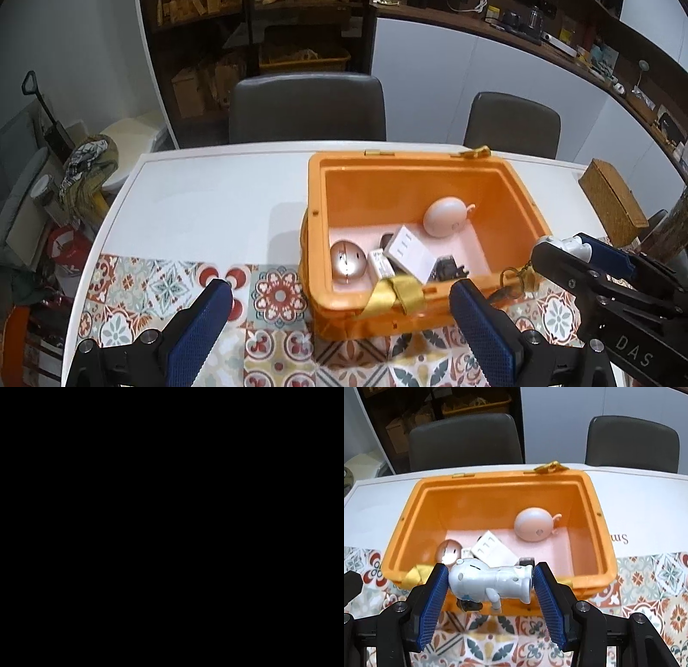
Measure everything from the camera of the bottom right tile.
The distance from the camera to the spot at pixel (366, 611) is 31.3cm.
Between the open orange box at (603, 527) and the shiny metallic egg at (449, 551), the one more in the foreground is the open orange box.
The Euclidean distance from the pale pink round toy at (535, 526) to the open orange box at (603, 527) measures 13.3cm.
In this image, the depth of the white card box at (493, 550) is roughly 34.2cm.
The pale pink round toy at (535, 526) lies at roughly 35.2cm from the camera.
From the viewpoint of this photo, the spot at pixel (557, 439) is 90.3cm away.
